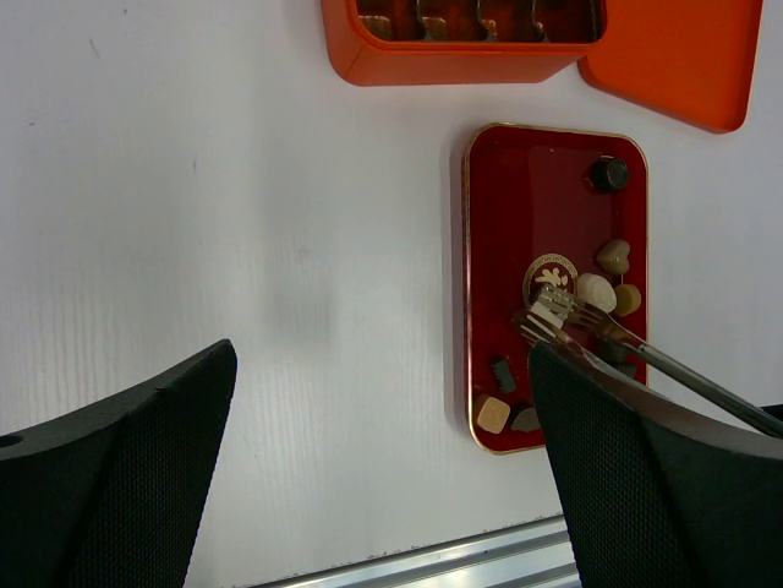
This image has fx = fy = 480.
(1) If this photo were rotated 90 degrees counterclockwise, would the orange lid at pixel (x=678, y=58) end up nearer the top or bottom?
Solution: Top
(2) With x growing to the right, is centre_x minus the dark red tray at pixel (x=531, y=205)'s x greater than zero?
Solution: No
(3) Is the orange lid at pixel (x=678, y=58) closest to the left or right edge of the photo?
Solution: Right
